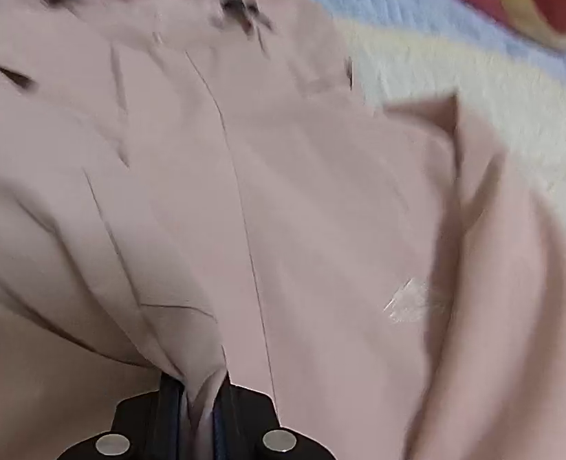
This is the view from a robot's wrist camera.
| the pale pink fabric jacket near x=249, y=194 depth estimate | 0.20m. |
